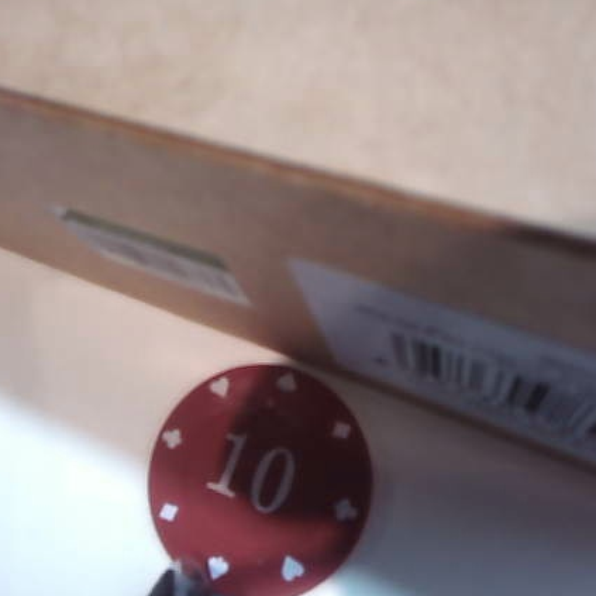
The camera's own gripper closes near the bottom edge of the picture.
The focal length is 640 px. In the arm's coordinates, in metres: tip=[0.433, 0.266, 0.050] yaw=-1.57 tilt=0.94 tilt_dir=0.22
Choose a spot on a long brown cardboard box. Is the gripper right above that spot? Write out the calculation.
Long brown cardboard box: at (207, 213)
Where the gripper would land: (210, 572)
Gap right in the picture: about 0.017 m
Gap up in the picture: about 0.035 m
Picture right, in the arm's axes = (cos(yaw), sin(yaw)) = (cos(-1.57), sin(-1.57)) = (0.001, -1.000)
Picture up, in the arm's axes = (-sin(yaw), cos(yaw)) = (1.000, 0.001)
Move = gap right * picture right + gap up * picture up = 0.017 * (0.001, -1.000) + 0.035 * (1.000, 0.001) = (0.035, -0.017) m
Goal = tip + move = (0.433, 0.266) + (0.035, -0.017) = (0.468, 0.249) m
Length of the move = sqrt(0.035^2 + (-0.017)^2) = 0.039 m
Lined up (within 0.02 m)? 0.039 >= 0.02, so no
